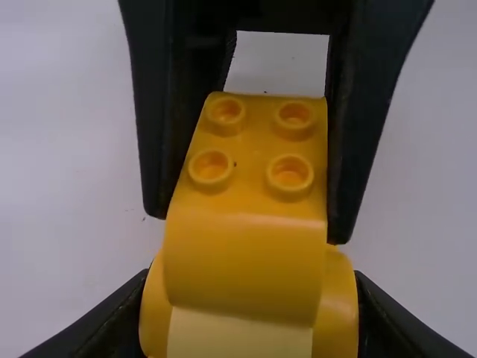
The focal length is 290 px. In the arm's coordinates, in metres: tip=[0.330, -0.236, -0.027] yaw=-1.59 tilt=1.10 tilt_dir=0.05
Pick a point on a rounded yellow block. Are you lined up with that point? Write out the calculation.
Rounded yellow block: pixel (246, 256)
Spot straight below the gripper: (246, 287)
Error right in the image ≈ 0.005 m
Error up in the image ≈ -0.005 m (measured in the arm's xy plane; from this camera angle, the point appears above the landing spot)
Image right, in the arm's axes = (cos(yaw), sin(yaw)) = (cos(-1.59), sin(-1.59)) = (-0.019, -1.000)
Image up, in the arm's axes = (-sin(yaw), cos(yaw)) = (1.000, -0.019)
Move = error right × image right + error up × image up = 0.005 × (-0.019, -1.000) + (-0.005) × (1.000, -0.019) = (-0.005, -0.005) m
Target = tip + move = (0.330, -0.236) + (-0.005, -0.005) = (0.325, -0.241) m
Distance to move = √((-0.005)² + (-0.005)²) = 0.007 m
Lined up (within 0.02 m)? 0.007 < 0.02, so yes
